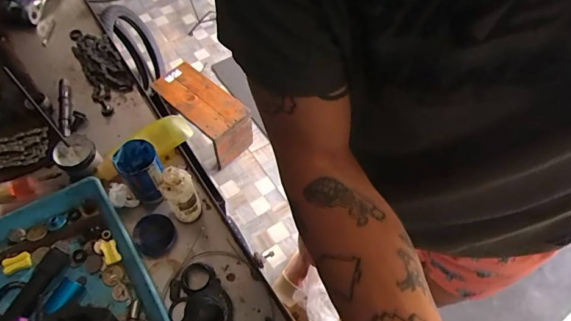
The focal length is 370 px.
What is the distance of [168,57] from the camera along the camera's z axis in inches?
72.51

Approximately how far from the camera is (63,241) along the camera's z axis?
0.464 meters

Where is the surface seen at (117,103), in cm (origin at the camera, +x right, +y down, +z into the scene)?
(-28.2, -9.5, 59.9)

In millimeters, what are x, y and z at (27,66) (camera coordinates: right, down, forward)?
(-444, -162, 608)

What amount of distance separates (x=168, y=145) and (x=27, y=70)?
0.973ft

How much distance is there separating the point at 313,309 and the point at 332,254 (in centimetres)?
62.2

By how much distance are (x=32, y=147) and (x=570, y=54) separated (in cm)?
63.5

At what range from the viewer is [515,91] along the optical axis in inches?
10.13

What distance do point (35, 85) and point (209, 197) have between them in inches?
14.32

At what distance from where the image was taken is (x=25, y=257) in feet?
1.446

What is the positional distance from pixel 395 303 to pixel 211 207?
1.068 ft

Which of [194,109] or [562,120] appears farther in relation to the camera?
[194,109]

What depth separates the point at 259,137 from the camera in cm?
165.9

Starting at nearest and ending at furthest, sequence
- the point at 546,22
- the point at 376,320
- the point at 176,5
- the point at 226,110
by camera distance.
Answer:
the point at 546,22 → the point at 376,320 → the point at 226,110 → the point at 176,5

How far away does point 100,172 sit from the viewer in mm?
510

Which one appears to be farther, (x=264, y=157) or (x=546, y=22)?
(x=264, y=157)

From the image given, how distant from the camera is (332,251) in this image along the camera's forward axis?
0.279 m

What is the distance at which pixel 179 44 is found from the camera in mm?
1908

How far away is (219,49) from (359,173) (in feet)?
5.769

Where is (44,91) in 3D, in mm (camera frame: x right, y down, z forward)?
(-403, -116, 590)

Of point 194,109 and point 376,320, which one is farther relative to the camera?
point 194,109

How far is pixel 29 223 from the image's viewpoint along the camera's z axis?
0.466 metres

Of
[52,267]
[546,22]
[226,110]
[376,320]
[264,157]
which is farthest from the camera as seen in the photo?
[264,157]
